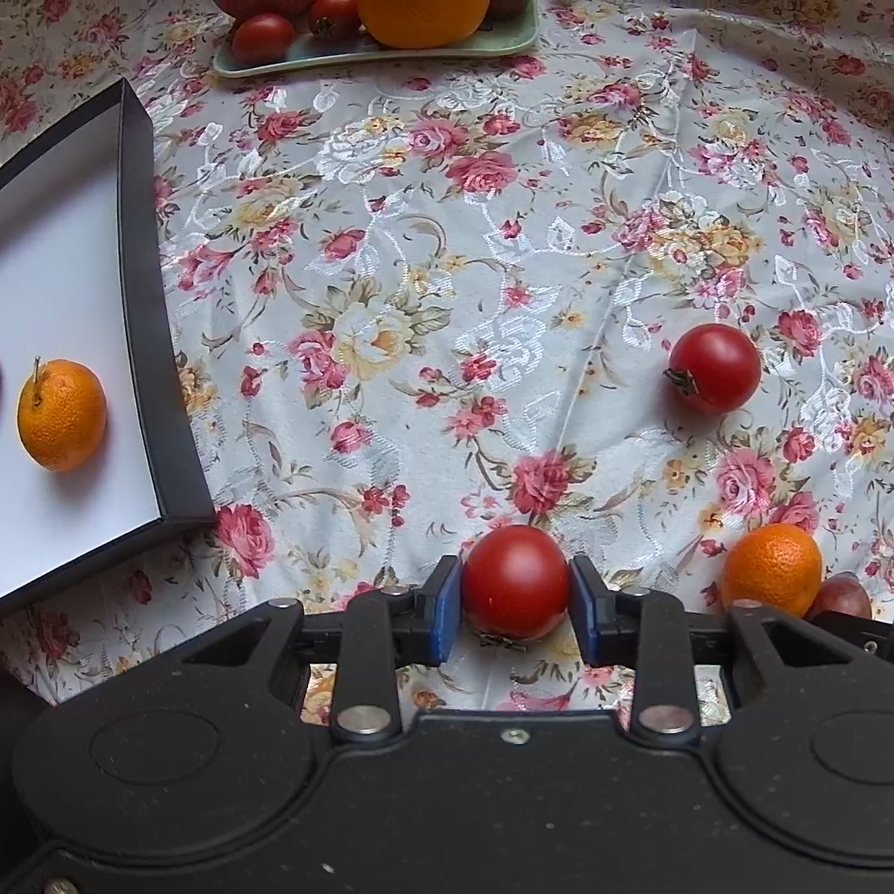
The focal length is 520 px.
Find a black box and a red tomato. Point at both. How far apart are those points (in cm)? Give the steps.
Black box: at (147, 330), depth ≈ 14.1 cm
Red tomato: at (516, 582), depth ≈ 13.5 cm
Offset in the image plane ≈ 15.0 cm
Depth offset = 14.1 - 13.5 = 0.6 cm
Straight-line distance = √(offset in the image plane² + depth offset²) = √(15.0² + 0.6²) = 15.0 cm
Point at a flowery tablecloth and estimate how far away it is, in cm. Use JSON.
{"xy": [512, 241], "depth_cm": 19.3}
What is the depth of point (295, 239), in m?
0.183
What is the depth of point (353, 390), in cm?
17.5
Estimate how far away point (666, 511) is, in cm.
18.0
